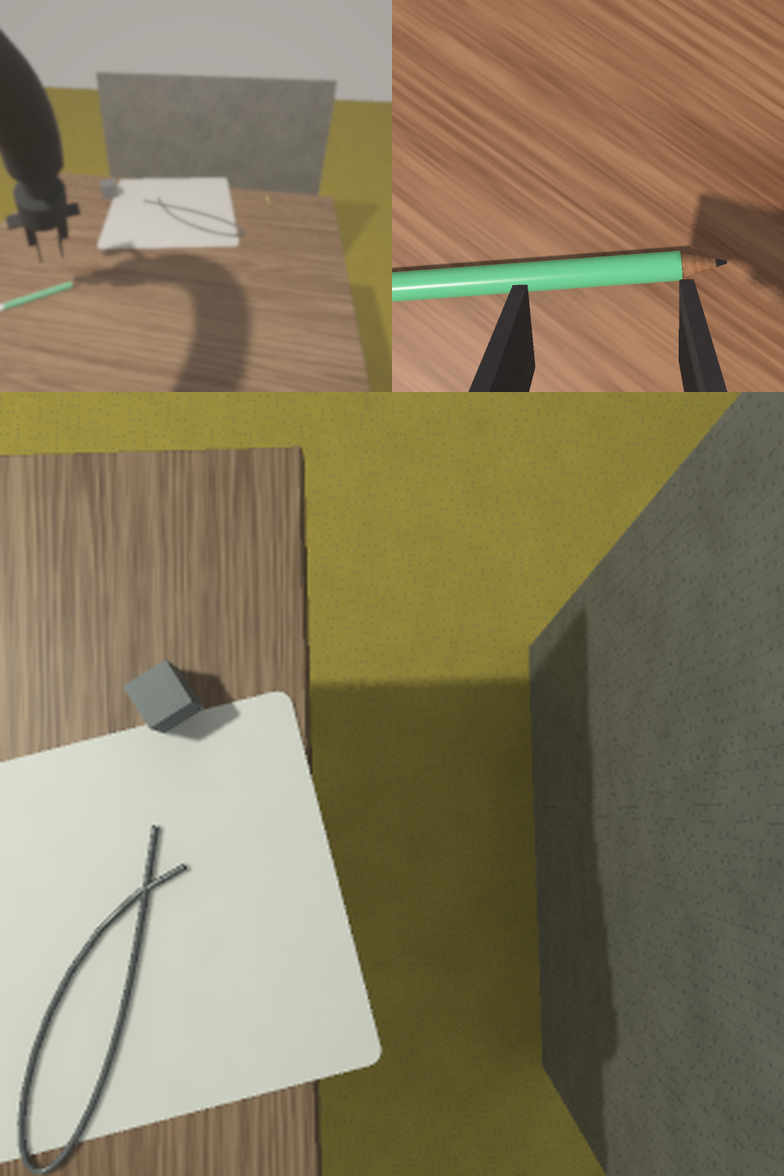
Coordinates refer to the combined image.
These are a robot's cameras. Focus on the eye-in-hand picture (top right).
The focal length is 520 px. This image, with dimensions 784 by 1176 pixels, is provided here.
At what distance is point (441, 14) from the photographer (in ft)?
0.750

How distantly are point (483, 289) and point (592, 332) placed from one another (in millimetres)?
44

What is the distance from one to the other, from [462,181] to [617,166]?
0.063 metres

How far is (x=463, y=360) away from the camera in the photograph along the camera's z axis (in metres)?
0.205

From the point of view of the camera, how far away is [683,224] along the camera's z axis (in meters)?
0.203

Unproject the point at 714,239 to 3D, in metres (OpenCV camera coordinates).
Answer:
(0.050, 0.017, 0.201)

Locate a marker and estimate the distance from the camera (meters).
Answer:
(519,274), 0.196 meters

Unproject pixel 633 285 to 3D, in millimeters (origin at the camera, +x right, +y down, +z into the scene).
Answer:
(18, 35, 202)

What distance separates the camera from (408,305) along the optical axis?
211 millimetres

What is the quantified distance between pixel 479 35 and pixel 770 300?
16.2 cm

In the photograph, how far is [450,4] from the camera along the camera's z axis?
229mm

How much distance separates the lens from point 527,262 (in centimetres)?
20.1

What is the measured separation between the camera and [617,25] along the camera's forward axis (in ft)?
0.720

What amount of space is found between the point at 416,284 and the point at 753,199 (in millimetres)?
134

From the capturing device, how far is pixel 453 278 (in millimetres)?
199
